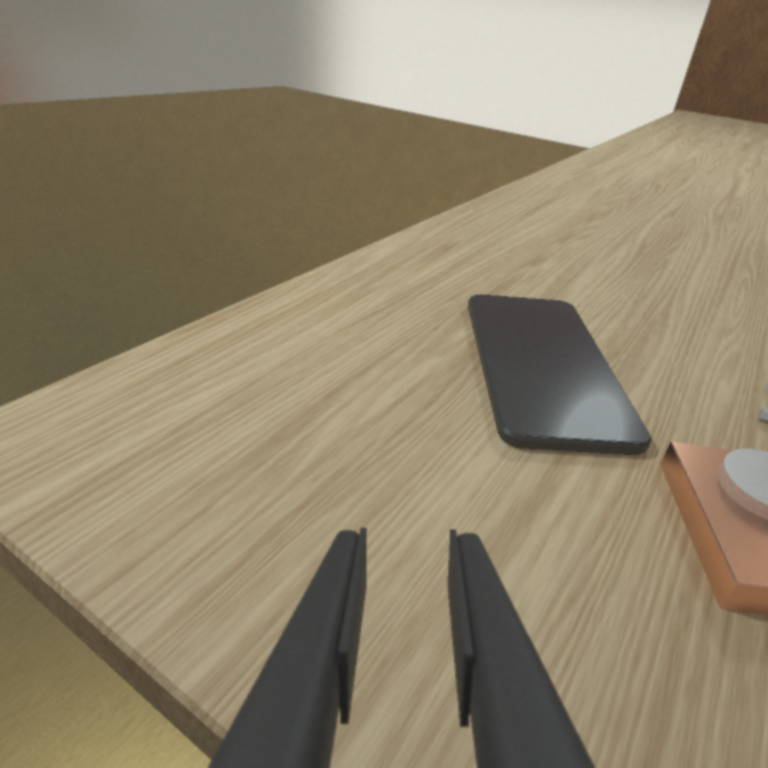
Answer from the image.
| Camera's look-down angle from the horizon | 35 deg |
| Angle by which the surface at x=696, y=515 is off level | 89 deg |
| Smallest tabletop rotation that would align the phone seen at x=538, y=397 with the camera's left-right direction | 89 deg |
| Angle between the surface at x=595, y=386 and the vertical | 90 deg |
